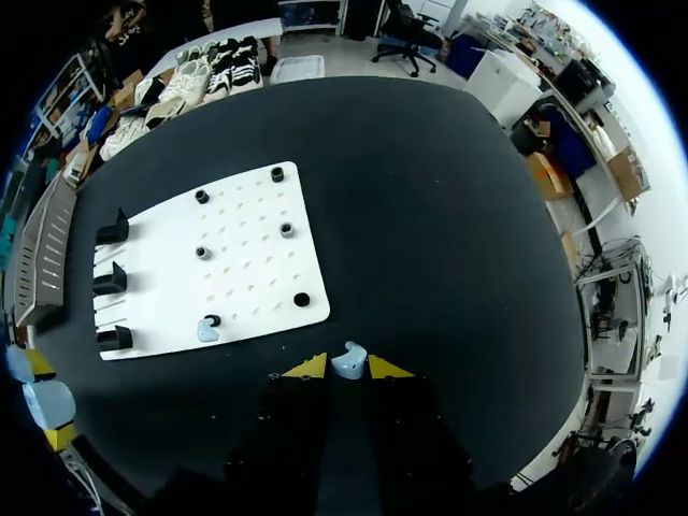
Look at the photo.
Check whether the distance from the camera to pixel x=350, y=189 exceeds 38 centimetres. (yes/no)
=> No.
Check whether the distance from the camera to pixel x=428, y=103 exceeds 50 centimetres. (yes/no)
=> No.
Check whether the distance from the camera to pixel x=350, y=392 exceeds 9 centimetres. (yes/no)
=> Yes.
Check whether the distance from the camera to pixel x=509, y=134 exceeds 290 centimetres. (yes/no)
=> No.
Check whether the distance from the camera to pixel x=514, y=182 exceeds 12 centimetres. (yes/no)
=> Yes.
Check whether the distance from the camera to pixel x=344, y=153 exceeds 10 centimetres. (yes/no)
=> Yes.
